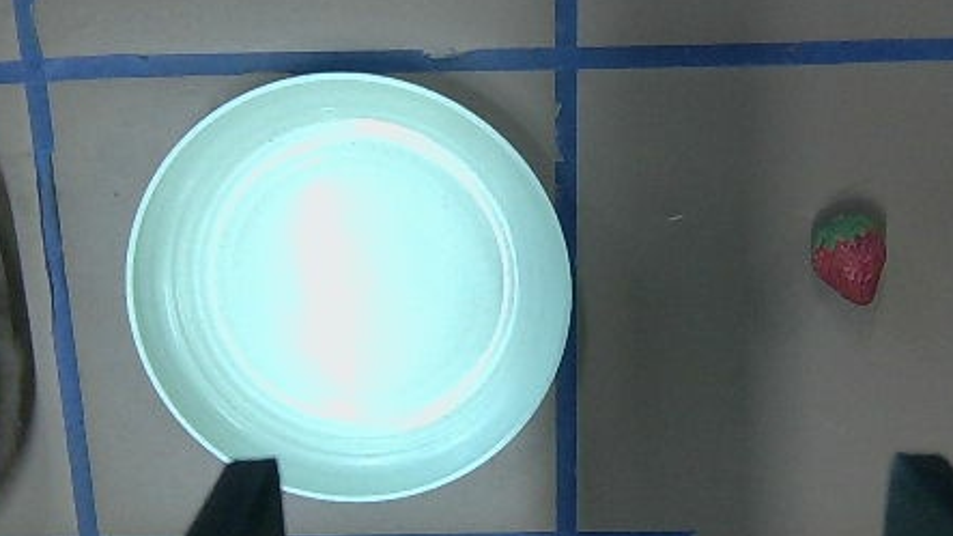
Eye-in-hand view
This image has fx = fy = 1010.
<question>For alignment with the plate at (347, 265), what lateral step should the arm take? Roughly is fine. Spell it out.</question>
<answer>left by nine centimetres</answer>
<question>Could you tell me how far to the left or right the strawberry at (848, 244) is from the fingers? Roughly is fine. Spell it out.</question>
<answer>right by thirteen centimetres</answer>
